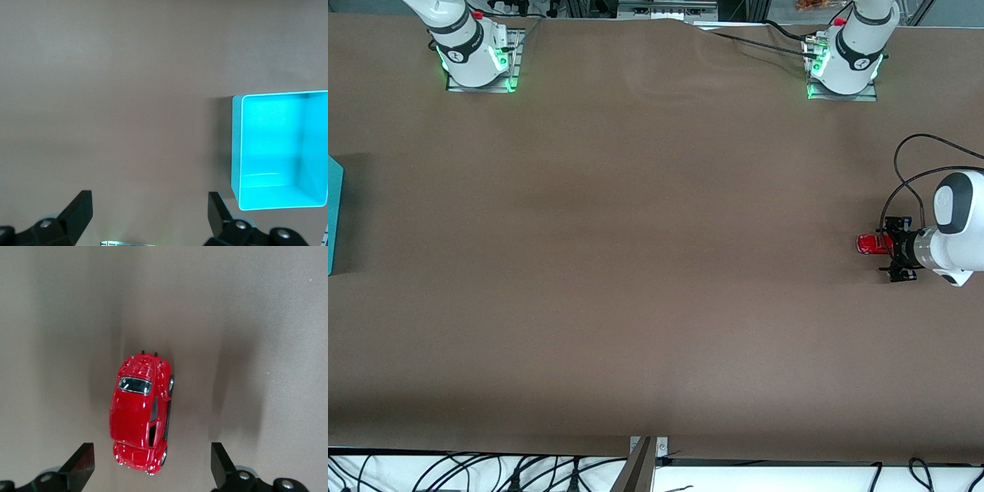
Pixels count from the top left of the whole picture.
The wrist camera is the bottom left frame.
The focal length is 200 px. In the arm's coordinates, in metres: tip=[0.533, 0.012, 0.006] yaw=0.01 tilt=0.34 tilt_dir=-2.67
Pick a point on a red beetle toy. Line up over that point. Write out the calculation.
Red beetle toy: pixel (139, 415)
Where the gripper would land: (152, 446)
Offset right in the picture ≈ -0.001 m
Offset up in the picture ≈ 0.038 m
Picture right, in the arm's axes = (cos(yaw), sin(yaw)) = (cos(0.01), sin(0.01)) = (1.000, 0.010)
Picture up, in the arm's axes = (-sin(yaw), cos(yaw)) = (-0.010, 1.000)
Move = offset right × picture right + offset up × picture up = -0.001 × (1.000, 0.010) + 0.038 × (-0.010, 1.000) = (-0.001, 0.038) m
Target = tip + move = (0.533, 0.012) + (-0.001, 0.038) = (0.532, 0.050) m
Distance to move = √((-0.001)² + 0.038²) = 0.038 m
Lined up before moving (within 0.02 m)? 0.038 ≥ 0.02, so no
